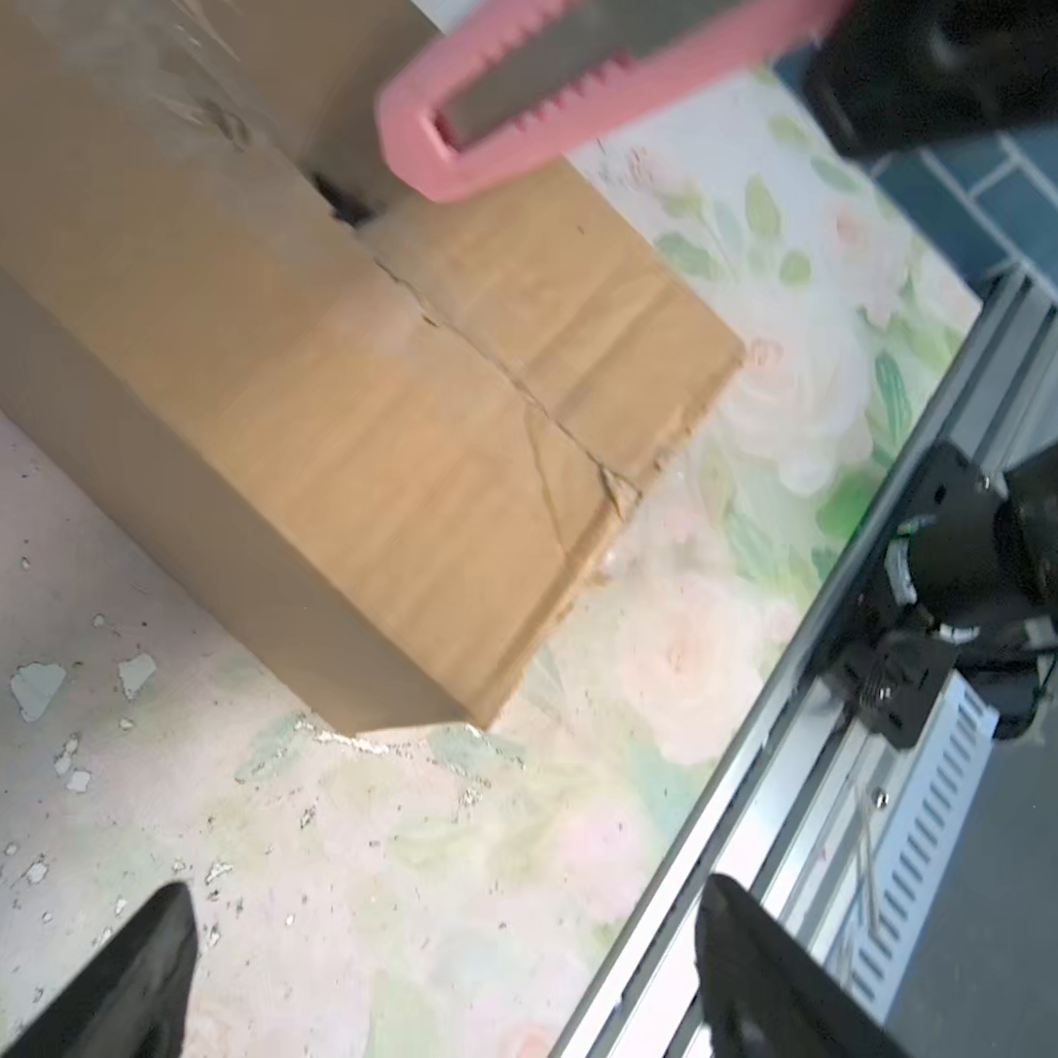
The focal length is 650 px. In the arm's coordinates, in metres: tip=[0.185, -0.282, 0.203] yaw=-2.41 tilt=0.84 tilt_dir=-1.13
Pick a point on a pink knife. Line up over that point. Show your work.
Pink knife: at (542, 61)
Spot straight below the gripper: (288, 818)
Gap right in the picture ≈ 0.010 m
Gap up in the picture ≈ 0.122 m
Picture right, in the arm's axes = (cos(yaw), sin(yaw)) = (cos(-2.41), sin(-2.41)) = (-0.744, -0.668)
Picture up, in the arm's axes = (-sin(yaw), cos(yaw)) = (0.668, -0.744)
Move = gap right × picture right + gap up × picture up = 0.010 × (-0.744, -0.668) + 0.122 × (0.668, -0.744) = (0.074, -0.097) m
Target = tip + move = (0.185, -0.282) + (0.074, -0.097) = (0.259, -0.379) m
Distance to move = √(0.074² + (-0.097)²) = 0.122 m
Lined up before moving (within 0.02 m)? 0.122 ≥ 0.02, so no
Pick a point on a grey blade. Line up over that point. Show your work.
Grey blade: at (594, 32)
Spot straight below the gripper: (288, 818)
Gap right in the picture ≈ 0.013 m
Gap up in the picture ≈ 0.118 m
Picture right, in the arm's axes = (cos(yaw), sin(yaw)) = (cos(-2.41), sin(-2.41)) = (-0.744, -0.668)
Picture up, in the arm's axes = (-sin(yaw), cos(yaw)) = (0.668, -0.744)
Move = gap right × picture right + gap up × picture up = 0.013 × (-0.744, -0.668) + 0.118 × (0.668, -0.744) = (0.069, -0.096) m
Target = tip + move = (0.185, -0.282) + (0.069, -0.096) = (0.254, -0.378) m
Distance to move = √(0.069² + (-0.096)²) = 0.118 m
Lined up before moving (within 0.02 m)? 0.118 ≥ 0.02, so no
